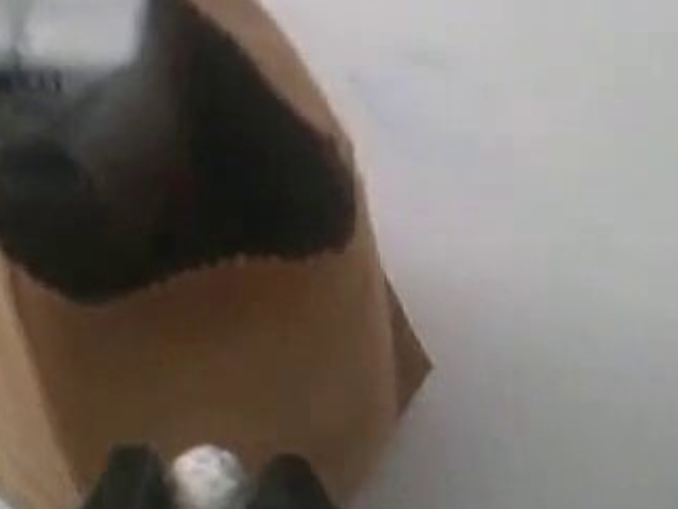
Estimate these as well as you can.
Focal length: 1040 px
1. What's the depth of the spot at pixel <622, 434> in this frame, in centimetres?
42.0 centimetres.
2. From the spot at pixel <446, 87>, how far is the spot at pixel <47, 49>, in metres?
0.351 metres.
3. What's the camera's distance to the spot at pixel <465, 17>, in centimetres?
54.2 centimetres.
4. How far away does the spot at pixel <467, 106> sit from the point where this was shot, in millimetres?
511 millimetres.
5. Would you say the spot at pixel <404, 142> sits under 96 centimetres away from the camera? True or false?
True.
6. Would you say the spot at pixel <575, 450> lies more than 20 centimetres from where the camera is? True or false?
True.
